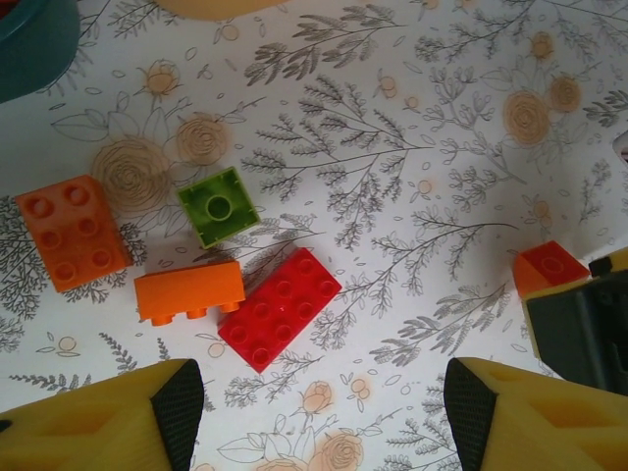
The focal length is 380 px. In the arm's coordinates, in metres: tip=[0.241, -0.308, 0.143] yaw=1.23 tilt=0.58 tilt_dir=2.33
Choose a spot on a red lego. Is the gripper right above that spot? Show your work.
Red lego: at (285, 304)
Where the gripper would land: (264, 316)
Error right in the image ≈ 0.011 m
Error up in the image ≈ 0.005 m
Image right, in the arm's axes = (cos(yaw), sin(yaw)) = (cos(1.23), sin(1.23)) = (0.334, 0.942)
Image up, in the arm's axes = (-sin(yaw), cos(yaw)) = (-0.942, 0.334)
Move = error right · image right + error up · image up = 0.011 · (0.334, 0.942) + 0.005 · (-0.942, 0.334) = (-0.001, 0.012) m
New position = tip + move = (0.241, -0.308) + (-0.001, 0.012) = (0.240, -0.296) m
Length of the move = √((-0.001)² + 0.012²) = 0.012 m
Lined up (within 0.02 m)? 0.012 < 0.02, so yes
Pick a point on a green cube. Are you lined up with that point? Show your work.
Green cube: at (217, 203)
Where the gripper would land: (264, 316)
Error right in the image ≈ -0.024 m
Error up in the image ≈ 0.057 m
Image right, in the arm's axes = (cos(yaw), sin(yaw)) = (cos(1.23), sin(1.23)) = (0.334, 0.942)
Image up, in the arm's axes = (-sin(yaw), cos(yaw)) = (-0.942, 0.334)
Move = error right · image right + error up · image up = -0.024 · (0.334, 0.942) + 0.057 · (-0.942, 0.334) = (-0.062, -0.004) m
New position = tip + move = (0.241, -0.308) + (-0.062, -0.004) = (0.179, -0.312) m
Length of the move = √((-0.062)² + (-0.004)²) = 0.062 m
Lined up (within 0.02 m)? 0.062 ≥ 0.02, so no
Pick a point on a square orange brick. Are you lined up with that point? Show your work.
Square orange brick: at (71, 225)
Where the gripper would land: (264, 316)
Error right in the image ≈ -0.089 m
Error up in the image ≈ 0.046 m
Image right, in the arm's axes = (cos(yaw), sin(yaw)) = (cos(1.23), sin(1.23)) = (0.334, 0.942)
Image up, in the arm's axes = (-sin(yaw), cos(yaw)) = (-0.942, 0.334)
Move = error right · image right + error up · image up = -0.089 · (0.334, 0.942) + 0.046 · (-0.942, 0.334) = (-0.073, -0.068) m
New position = tip + move = (0.241, -0.308) + (-0.073, -0.068) = (0.168, -0.376) m
Length of the move = √((-0.073)² + (-0.068)²) = 0.100 m
Lined up (within 0.02 m)? 0.100 ≥ 0.02, so no
